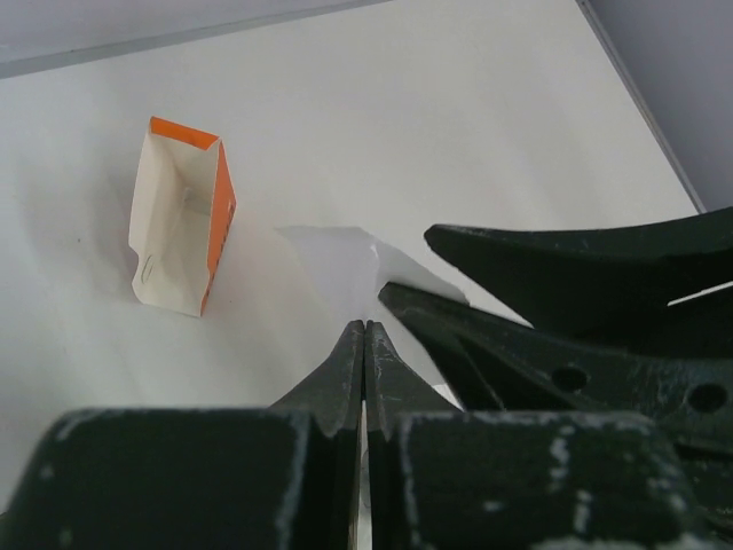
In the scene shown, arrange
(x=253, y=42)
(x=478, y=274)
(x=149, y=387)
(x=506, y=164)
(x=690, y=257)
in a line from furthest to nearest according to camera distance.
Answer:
(x=506, y=164), (x=253, y=42), (x=149, y=387), (x=478, y=274), (x=690, y=257)

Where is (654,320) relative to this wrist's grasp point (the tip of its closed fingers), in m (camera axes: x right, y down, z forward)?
(0.103, -0.003, 0.009)

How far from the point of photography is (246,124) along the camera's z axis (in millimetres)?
493

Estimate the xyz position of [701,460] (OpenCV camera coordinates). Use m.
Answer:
(0.077, 0.042, 0.103)

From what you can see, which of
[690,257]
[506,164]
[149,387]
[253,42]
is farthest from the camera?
[506,164]

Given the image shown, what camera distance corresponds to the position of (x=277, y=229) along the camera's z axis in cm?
47.5

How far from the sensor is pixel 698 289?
143 mm

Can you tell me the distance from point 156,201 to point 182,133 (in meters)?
0.06

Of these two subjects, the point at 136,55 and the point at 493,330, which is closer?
the point at 493,330

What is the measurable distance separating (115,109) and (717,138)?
81.0cm

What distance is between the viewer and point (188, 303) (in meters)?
0.43

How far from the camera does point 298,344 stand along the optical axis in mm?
454

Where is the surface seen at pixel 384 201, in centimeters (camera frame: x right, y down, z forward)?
(1.6, -8.9, 51.7)

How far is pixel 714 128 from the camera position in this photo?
66.1 centimetres

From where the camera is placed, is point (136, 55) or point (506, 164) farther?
point (506, 164)

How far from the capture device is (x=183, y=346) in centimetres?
42.4

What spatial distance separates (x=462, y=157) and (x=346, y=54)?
192mm

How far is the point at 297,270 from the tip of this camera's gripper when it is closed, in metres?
0.33

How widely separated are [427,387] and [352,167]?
0.45 m

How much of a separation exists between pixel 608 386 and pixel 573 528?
0.11 metres

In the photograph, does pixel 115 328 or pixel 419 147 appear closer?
pixel 115 328

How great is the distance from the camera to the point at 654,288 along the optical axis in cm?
15.2

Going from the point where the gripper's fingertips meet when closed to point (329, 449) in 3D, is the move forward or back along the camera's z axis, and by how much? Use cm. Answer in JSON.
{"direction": "back", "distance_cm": 10.5}

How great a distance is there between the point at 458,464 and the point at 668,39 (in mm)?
863

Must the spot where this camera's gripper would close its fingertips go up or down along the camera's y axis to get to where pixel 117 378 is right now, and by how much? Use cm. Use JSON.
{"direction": "down", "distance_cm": 7.3}

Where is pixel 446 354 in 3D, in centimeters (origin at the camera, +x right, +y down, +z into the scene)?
(2.9, 2.9, 17.1)

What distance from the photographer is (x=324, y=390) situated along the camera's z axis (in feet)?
0.29
